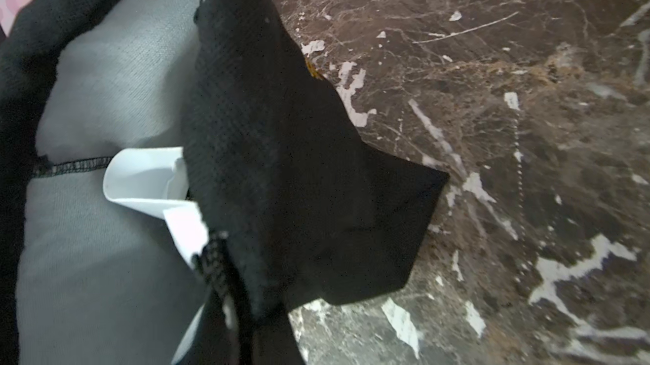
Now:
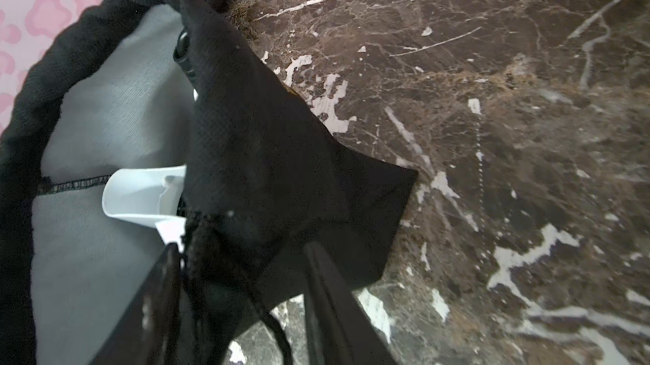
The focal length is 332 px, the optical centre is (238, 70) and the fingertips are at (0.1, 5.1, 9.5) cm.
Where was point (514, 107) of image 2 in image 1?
[557, 103]
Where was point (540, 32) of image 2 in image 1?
[587, 19]
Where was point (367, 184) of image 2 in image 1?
[394, 185]
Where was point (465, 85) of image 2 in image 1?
[500, 76]
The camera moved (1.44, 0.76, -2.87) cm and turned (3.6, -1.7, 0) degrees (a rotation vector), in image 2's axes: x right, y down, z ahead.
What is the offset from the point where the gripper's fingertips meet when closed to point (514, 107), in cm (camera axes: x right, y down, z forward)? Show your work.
Match in image 1: (557, 103)
Lens distortion: small
Without the rotation = (557, 103) rotated by (-3.6, 1.7, 0) degrees = (579, 126)
Shift in x = 579 - 514 = 65 px
Pixels from centre = 579 - 238 = 341 px
Depth = (focal length * move right - pixels from centre * move ahead) / shift = (332 * 1.44 - 341 * (-2.87)) / 65 = (478.08 - (-978.67)) / 65 = 1456.75 / 65 = 22.4 cm
Right of the camera = (x - centre x) * depth / focal length = (514 - 238) * 22.4 / 332 = 18.6 cm
Down from the camera = (y - centre y) * depth / focal length = (107 - 70) * 22.4 / 332 = 2.5 cm
Offset = (right, down, depth) - fingertips = (18.6, 2.5, 22.4) - (0.1, 5.1, 9.5) = (18.5, -2.6, 12.9) cm
Would the fingertips close on that exact spot? no
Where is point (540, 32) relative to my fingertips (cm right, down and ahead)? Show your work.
Match in image 1: (587, 19)
Lens distortion: small
Without the rotation = (587, 19) rotated by (-3.6, 1.7, 0) degrees = (606, 39)
Shift in x = 606 - 540 = 66 px
Pixels from centre = 606 - 238 = 368 px
Depth = (focal length * move right - pixels from centre * move ahead) / shift = (332 * 1.44 - 368 * (-2.87)) / 66 = (478.08 - (-1056.16)) / 66 = 1534.24 / 66 = 23.2 cm
Right of the camera ≈ 21.1 cm
Down from the camera ≈ -2.5 cm
Offset = (right, down, depth) - fingertips = (21.1, -2.5, 23.2) - (0.1, 5.1, 9.5) = (21.0, -7.6, 13.7) cm
Would the fingertips close on that exact spot? no
